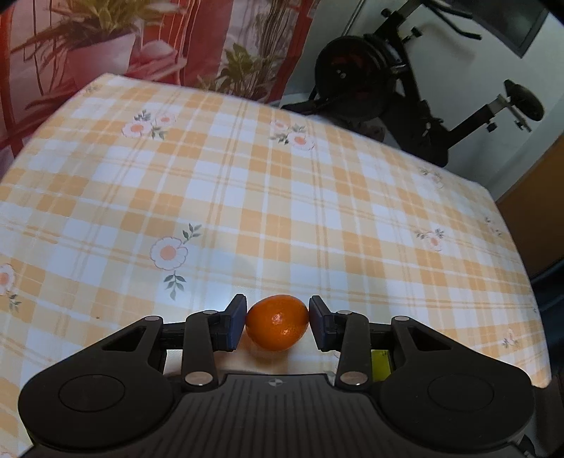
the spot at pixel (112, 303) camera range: 17 centimeters.
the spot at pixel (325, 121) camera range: 132 centimeters.
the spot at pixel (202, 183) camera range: 25 centimeters.
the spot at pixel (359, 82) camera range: 107 centimeters.
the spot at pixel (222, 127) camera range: 31 centimeters.
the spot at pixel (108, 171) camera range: 22 centimeters.
